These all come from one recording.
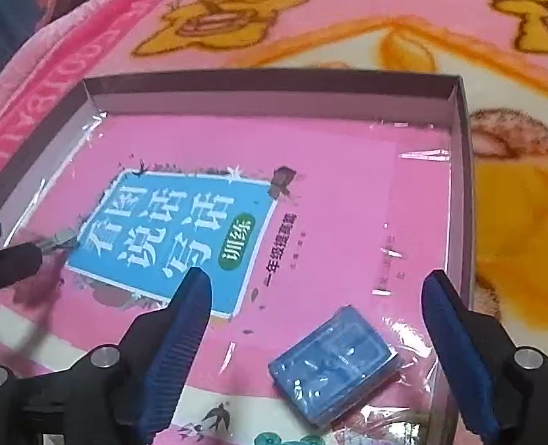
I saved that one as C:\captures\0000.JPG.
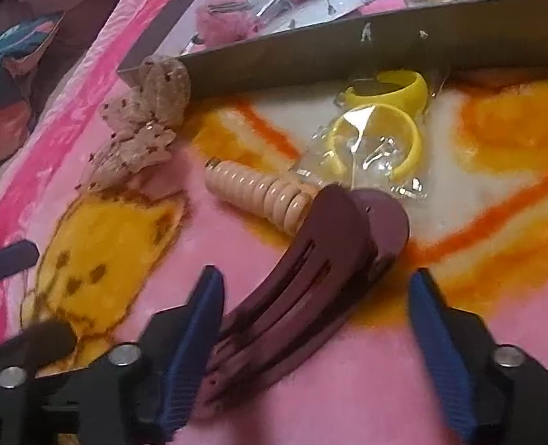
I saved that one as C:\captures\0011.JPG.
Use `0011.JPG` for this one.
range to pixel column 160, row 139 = 20.4 cm.
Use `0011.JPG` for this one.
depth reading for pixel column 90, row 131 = 34.2 cm.
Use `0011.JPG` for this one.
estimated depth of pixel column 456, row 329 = 8.7 cm.
